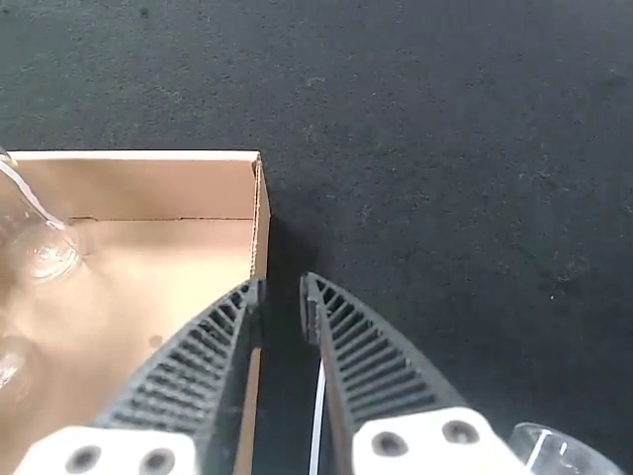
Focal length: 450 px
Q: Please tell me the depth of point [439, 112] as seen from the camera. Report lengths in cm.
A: I'd estimate 27.9 centimetres.
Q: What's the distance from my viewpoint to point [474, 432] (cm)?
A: Approximately 7.8 centimetres.
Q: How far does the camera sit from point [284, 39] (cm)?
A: That's 32.7 centimetres.
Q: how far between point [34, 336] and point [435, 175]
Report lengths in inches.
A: About 8.9 inches.
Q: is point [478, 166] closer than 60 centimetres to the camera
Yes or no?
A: yes
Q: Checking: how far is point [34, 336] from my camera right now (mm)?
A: About 222 millimetres.
